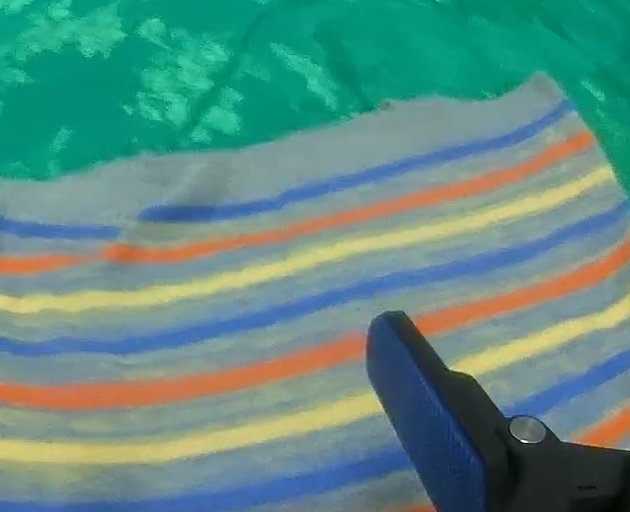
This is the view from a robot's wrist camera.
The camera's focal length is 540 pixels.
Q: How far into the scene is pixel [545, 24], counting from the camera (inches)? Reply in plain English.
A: The z-distance from the camera to pixel [545, 24] is 16.4 in.
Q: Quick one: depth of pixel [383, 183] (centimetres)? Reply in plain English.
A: Pixel [383, 183] is at a depth of 30.5 cm.
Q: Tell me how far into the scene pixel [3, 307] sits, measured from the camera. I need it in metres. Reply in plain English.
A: Pixel [3, 307] lies at roughly 0.246 m from the camera.
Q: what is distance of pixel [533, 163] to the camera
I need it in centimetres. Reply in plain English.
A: In camera coordinates, pixel [533, 163] has a depth of 31.8 cm.
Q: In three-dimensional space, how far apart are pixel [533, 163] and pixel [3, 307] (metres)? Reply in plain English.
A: As the crow flies, pixel [533, 163] to pixel [3, 307] is 0.318 m.
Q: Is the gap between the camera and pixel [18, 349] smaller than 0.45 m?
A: yes
